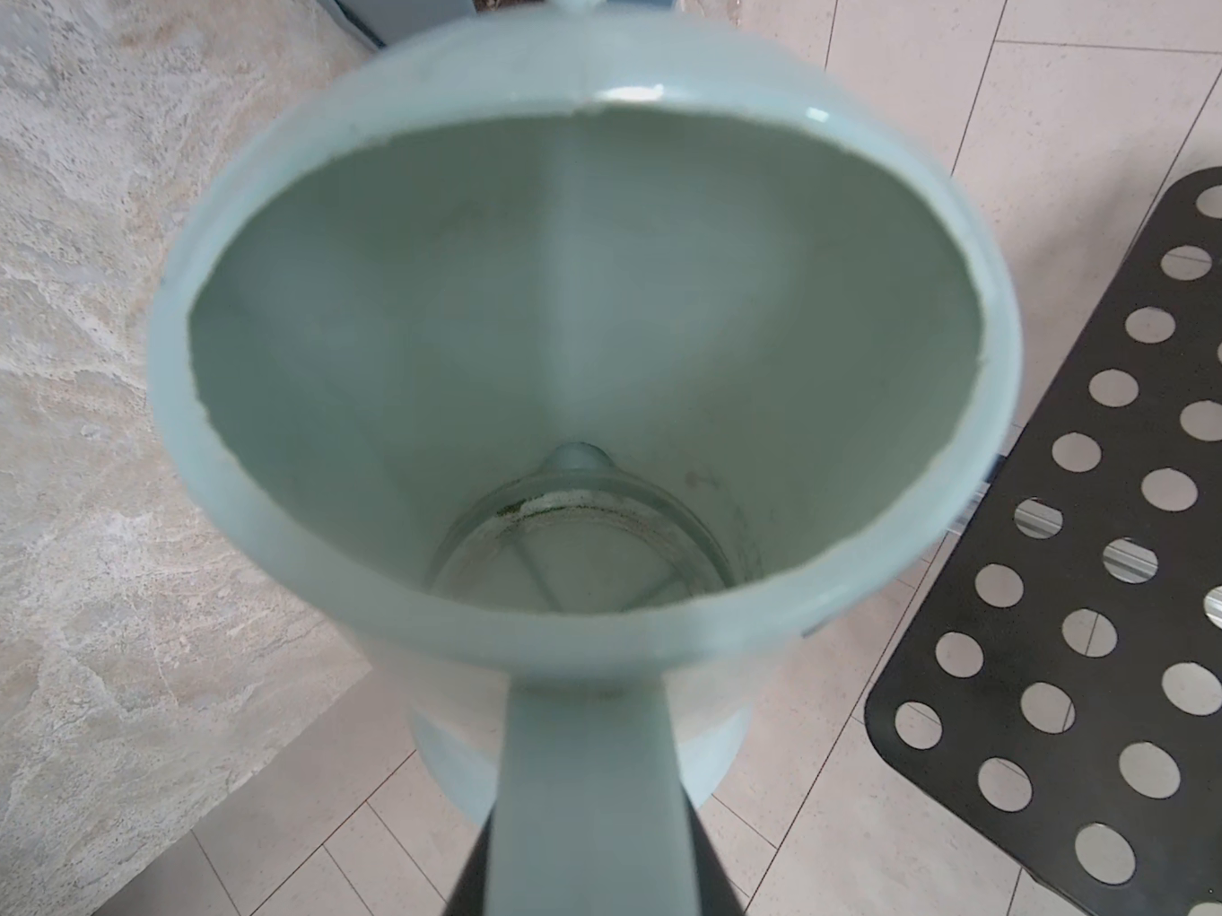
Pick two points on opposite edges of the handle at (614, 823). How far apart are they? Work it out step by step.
Actual size ≈ 1.8 cm
Edge pixels: (493, 823), (687, 823)
Size in the image = 687 − 493 = 194 px
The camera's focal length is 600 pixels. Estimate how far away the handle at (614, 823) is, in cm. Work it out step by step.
Depth = focal length × actual size ÷ size in the image = 600 × 1.8 ÷ 194 = 5.6 cm
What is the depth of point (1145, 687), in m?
0.299
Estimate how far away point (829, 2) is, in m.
0.493
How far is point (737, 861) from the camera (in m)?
0.423
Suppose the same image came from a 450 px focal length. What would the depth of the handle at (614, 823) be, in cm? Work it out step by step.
Depth = focal length × actual size ÷ size in the image = 450 × 1.8 ÷ 194 = 4.2 cm
